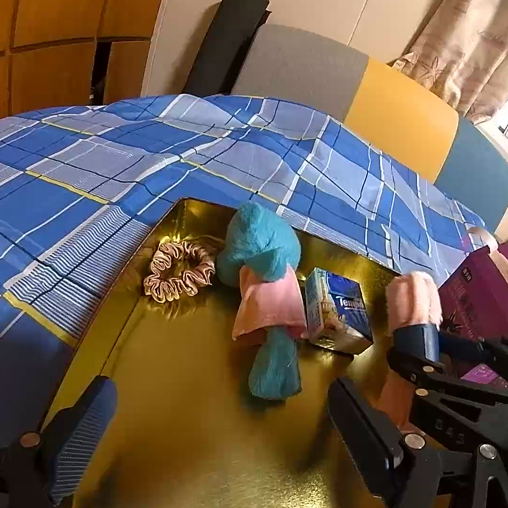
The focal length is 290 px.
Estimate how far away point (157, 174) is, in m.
0.36
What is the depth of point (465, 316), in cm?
20.0
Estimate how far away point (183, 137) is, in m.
0.48
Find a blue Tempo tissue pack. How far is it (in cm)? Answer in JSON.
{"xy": [338, 312], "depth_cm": 22.8}
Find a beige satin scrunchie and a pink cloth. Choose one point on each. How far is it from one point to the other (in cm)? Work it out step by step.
Beige satin scrunchie: pixel (179, 272), depth ≈ 24.1 cm
Pink cloth: pixel (267, 298), depth ≈ 19.5 cm
Difference across the image ≈ 6.9 cm
Depth difference = 24.1 - 19.5 = 4.6 cm
Total distance = √(difference across the image² + depth difference²) = √(6.9² + 4.6²) = 8.3 cm
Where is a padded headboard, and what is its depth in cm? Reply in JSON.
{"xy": [400, 108], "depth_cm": 67.7}
